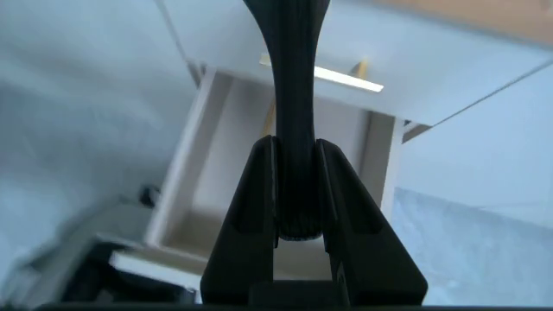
**Question:** Which one is more in the foreground, the point at (199,135) or the drawer located at (216,199)?
**Answer:** Going with the point at (199,135).

**Question:** So how far is the drawer located at (216,199) from the point at (437,131), in millimeters?
**Answer:** Roughly 473mm in a straight line.

**Question:** How much distance lies between the point at (79,45) and the point at (344,41), point to point, in millimeters?
**Answer:** Just about 464mm.

**Question:** For my depth test, please say which of the point at (344,41) and the point at (429,88) is the farther object.
**Answer:** The point at (429,88), it's more distant.

**Question:** The point at (79,45): less than 800mm from camera?
**Answer:** Yep.

**Question:** Tell me the distance between the point at (388,159) and the point at (199,135). Use millimeters.
**Answer:** Straight line: 343mm.

